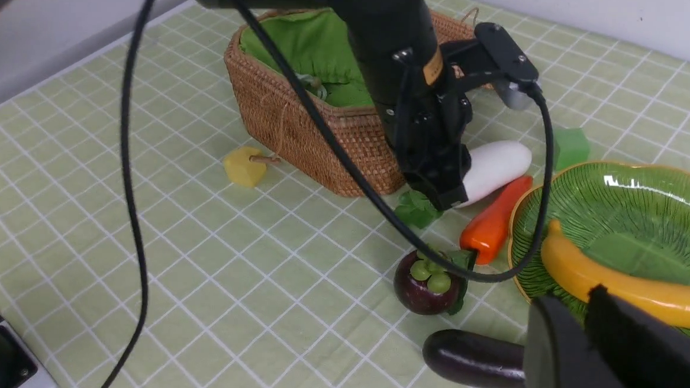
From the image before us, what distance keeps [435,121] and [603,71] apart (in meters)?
0.482

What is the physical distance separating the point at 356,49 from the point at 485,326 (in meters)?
0.295

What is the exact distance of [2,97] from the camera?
0.925m

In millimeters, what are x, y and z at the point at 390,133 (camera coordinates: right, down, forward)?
(35, -46, 409)

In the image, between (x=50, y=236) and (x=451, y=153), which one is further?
(x=50, y=236)

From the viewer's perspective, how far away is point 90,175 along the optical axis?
0.727 meters

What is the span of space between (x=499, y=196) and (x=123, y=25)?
80.2 centimetres

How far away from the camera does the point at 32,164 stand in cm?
75.9

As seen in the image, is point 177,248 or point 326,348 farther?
point 177,248

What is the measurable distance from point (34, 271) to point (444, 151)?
0.491 meters

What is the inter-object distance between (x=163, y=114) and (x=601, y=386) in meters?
0.801

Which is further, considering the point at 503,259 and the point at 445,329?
the point at 503,259

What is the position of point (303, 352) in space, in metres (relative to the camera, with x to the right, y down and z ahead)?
(-0.039, 0.151, 0.509)

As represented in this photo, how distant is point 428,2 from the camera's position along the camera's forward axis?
0.939m

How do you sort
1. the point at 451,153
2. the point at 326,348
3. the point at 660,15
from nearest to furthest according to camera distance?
the point at 451,153
the point at 326,348
the point at 660,15

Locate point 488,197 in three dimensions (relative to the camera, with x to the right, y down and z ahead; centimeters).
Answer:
(16.5, 0.4, 61.2)

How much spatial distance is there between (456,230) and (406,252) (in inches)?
2.43

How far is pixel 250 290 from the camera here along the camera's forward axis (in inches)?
22.33

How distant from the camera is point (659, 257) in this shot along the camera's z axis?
1.717ft

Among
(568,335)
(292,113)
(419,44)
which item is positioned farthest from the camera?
(292,113)

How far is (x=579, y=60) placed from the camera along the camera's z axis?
2.546ft

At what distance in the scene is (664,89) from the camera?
2.327 feet

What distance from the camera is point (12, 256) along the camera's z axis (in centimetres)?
64.2
